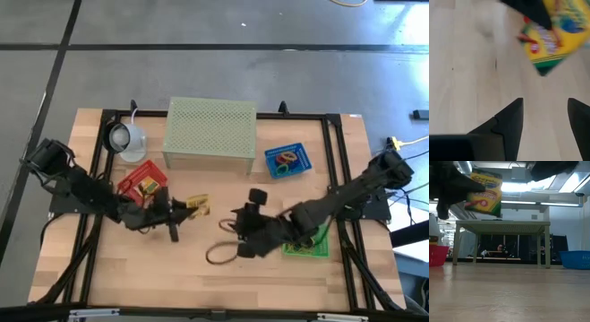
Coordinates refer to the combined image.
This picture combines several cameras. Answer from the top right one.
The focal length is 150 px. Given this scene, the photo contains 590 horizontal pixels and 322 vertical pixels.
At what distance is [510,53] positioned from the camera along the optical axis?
0.361 meters

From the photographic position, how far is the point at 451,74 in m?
0.315

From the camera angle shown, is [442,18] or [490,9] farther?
[490,9]

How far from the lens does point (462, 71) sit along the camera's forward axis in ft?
1.055

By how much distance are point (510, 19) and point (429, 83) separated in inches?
10.56

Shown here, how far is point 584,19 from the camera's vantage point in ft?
0.465

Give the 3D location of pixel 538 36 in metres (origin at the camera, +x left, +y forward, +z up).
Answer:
(-0.036, 0.179, 0.055)

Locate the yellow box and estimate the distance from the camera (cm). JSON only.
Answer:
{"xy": [563, 31], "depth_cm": 15.8}

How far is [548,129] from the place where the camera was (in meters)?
0.278

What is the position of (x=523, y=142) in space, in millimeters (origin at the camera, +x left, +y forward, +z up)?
(-25, 263, -113)

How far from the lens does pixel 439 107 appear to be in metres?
0.280

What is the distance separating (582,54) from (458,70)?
0.328 m

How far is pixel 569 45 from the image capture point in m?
0.155

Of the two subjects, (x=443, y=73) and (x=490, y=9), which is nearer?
(x=443, y=73)

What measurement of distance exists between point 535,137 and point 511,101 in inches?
3.36

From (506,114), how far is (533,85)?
0.831 ft

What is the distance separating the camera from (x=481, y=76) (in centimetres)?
32.1

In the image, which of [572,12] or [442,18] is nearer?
[572,12]
